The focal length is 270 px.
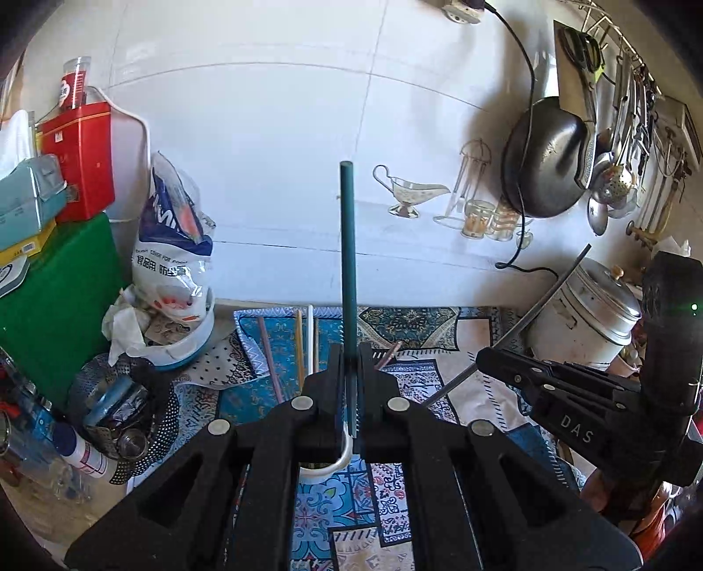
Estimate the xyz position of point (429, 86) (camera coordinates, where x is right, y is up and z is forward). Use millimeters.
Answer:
(113, 289, 308)

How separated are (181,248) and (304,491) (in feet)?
1.222

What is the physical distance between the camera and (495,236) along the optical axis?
18.89 inches

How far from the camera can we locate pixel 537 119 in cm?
28.1

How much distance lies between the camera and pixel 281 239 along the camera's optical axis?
44.0cm

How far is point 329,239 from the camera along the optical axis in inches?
17.74

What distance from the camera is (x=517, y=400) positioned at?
454mm

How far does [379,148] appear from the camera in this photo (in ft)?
1.201

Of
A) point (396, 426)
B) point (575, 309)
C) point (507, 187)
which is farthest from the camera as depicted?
point (575, 309)

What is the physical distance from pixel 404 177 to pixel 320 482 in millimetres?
467

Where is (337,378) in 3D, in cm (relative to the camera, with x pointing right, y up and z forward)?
(-0.5, -3.5, 9.4)

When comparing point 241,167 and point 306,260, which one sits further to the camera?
point 306,260

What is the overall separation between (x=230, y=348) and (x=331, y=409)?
437 millimetres

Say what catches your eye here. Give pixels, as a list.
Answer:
- green chopstick [348,264]
- white cup [338,461]

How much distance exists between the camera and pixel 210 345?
17.27 inches

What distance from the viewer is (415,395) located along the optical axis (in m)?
0.451

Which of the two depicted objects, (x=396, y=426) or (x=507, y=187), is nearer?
(x=396, y=426)
